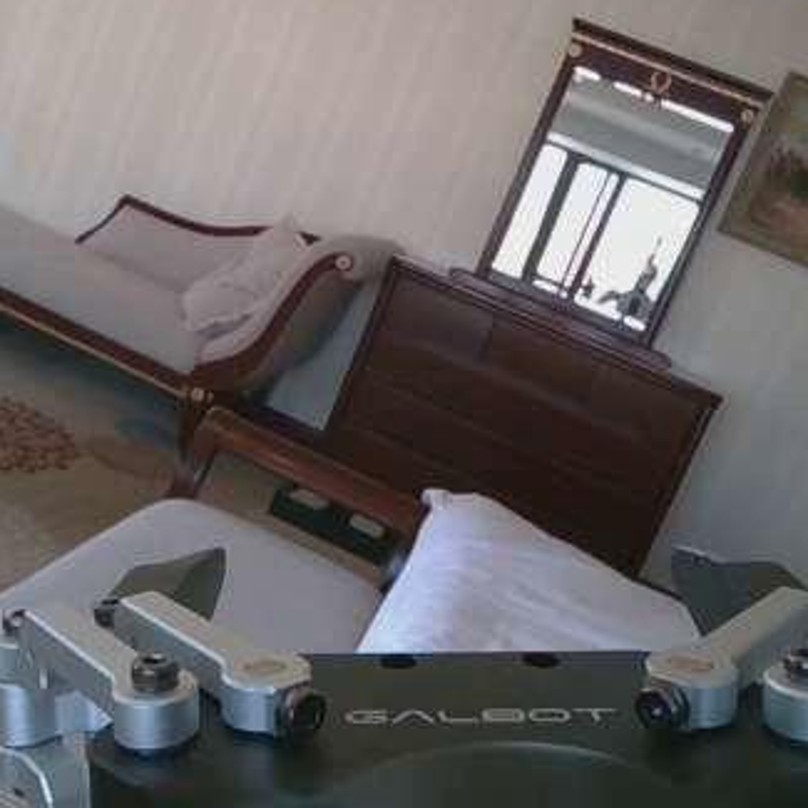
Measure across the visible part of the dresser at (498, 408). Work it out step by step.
Actual span ≈ 113.8 cm
Opposite edges: (358, 349), (676, 483)
Apparent span = √((676 - 358)² + (483 - 349)²) = 345 px
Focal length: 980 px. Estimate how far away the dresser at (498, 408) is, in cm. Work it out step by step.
Distance from the camera = focal length · actual span / apparent span = 980 · 113.8 / 345 = 323.3 cm
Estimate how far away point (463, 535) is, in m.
1.650
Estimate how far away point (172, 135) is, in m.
3.888
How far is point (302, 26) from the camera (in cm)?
375.8
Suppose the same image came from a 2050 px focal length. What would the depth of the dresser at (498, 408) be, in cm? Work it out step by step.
Distance from the camera = focal length · actual span / apparent span = 2050 · 113.8 / 345 = 676.2 cm
